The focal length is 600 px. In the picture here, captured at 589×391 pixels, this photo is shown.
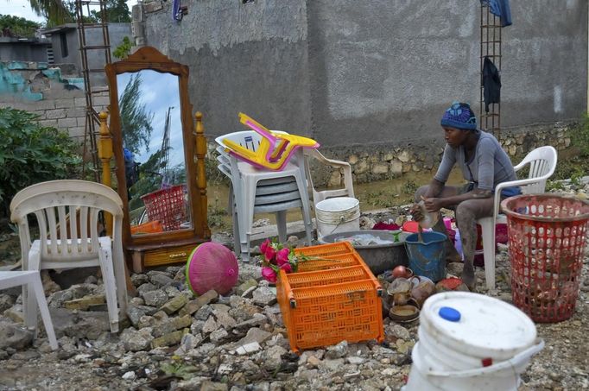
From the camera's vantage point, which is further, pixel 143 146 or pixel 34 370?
pixel 143 146

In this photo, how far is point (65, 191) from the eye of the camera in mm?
3859

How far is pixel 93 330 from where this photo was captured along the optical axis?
3.96 m

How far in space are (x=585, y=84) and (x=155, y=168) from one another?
8.74 m

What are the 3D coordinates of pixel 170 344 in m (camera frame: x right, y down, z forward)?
(-0.79, 0.95, 3.81)

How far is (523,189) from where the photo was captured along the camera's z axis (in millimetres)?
4574

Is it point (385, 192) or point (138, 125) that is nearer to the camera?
point (138, 125)

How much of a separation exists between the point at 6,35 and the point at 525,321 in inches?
924

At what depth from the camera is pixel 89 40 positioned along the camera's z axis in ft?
57.5

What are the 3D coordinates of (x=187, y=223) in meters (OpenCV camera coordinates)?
(-0.97, 0.26, 5.45)

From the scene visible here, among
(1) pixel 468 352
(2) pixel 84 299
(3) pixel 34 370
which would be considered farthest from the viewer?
(2) pixel 84 299

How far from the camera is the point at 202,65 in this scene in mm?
10781

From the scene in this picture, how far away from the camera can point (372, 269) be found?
458cm

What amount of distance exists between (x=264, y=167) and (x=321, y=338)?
2145 mm

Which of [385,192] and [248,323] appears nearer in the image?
[248,323]

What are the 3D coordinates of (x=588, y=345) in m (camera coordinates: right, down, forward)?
(1.68, 0.86, 3.43)

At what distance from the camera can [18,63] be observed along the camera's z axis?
11.6m

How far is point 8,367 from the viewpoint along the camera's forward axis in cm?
350

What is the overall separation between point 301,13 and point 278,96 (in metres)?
1.31

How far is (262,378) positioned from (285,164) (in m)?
2.46

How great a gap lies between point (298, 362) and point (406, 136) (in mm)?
6541

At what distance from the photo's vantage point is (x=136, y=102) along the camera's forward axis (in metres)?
5.14

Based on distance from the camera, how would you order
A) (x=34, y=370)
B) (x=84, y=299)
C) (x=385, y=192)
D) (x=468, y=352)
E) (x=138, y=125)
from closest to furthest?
(x=468, y=352)
(x=34, y=370)
(x=84, y=299)
(x=138, y=125)
(x=385, y=192)
